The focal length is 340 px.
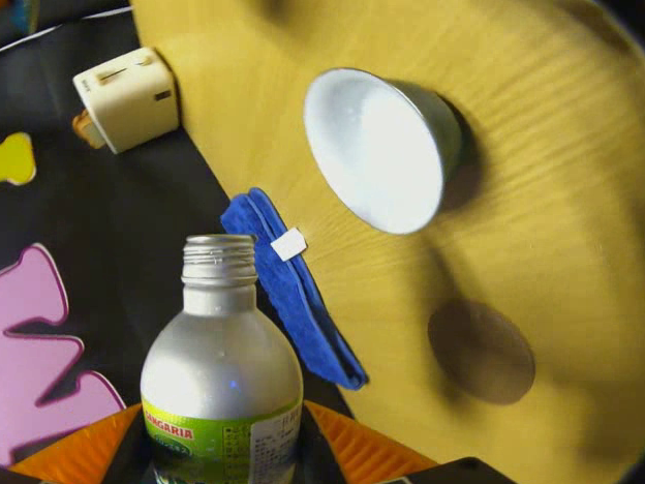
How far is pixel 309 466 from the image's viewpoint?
0.321 feet

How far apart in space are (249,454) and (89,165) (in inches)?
20.68

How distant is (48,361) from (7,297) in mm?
120

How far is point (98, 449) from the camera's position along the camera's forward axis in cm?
6.9

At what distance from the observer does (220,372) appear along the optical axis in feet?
0.29

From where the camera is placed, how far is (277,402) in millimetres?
94

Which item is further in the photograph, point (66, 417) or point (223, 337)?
point (66, 417)

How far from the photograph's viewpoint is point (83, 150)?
419 mm

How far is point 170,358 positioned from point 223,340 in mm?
19

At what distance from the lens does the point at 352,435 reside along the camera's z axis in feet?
0.34

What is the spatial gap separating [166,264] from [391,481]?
1.429ft

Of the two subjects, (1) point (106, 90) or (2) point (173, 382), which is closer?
(2) point (173, 382)

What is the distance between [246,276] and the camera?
10.5 centimetres

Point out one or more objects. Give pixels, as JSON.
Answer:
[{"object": "round brown coaster", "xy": [481, 352]}, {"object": "teacup", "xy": [384, 149]}]

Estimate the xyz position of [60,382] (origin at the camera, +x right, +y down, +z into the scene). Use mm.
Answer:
(-318, 206, 284)

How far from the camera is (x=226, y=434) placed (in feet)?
0.27

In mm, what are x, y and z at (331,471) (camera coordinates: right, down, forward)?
(10, 81, 83)

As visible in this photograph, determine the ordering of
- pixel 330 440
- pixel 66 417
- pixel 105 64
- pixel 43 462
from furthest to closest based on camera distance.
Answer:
pixel 105 64
pixel 66 417
pixel 330 440
pixel 43 462
